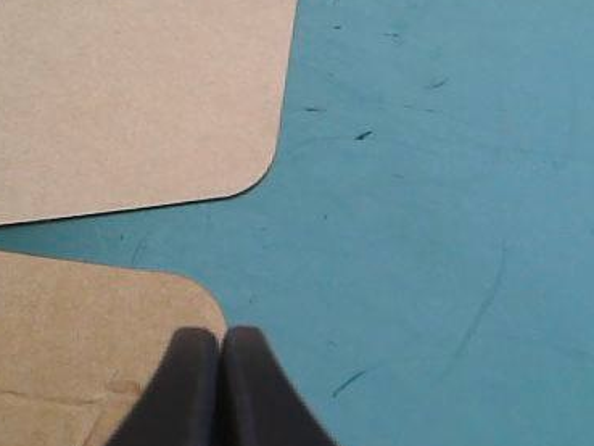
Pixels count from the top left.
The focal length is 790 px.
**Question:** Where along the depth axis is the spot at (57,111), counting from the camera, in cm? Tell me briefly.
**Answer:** 24.5 centimetres.

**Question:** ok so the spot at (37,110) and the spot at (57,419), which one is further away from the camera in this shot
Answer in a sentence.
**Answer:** I'd go with the spot at (37,110).

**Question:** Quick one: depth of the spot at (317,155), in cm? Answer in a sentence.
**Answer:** The spot at (317,155) sits about 25.3 centimetres away.

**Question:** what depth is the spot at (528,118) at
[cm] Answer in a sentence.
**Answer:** I'd say 27.0 centimetres.

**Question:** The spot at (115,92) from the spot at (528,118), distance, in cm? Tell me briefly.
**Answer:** Roughly 13.6 centimetres.

